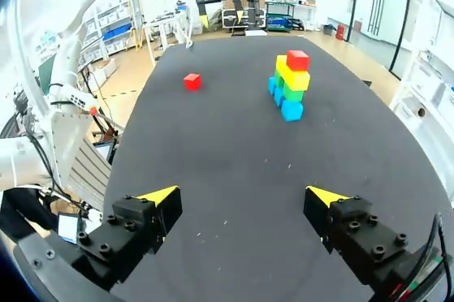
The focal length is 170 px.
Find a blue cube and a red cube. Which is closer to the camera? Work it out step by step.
Blue cube: pixel (291, 108), depth ≈ 30.7 cm
Red cube: pixel (298, 62), depth ≈ 26.7 cm
Comparison: 26.7 < 30.7
Answer: red cube
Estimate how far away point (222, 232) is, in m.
0.180
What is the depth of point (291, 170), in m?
0.244
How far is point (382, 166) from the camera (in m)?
0.237
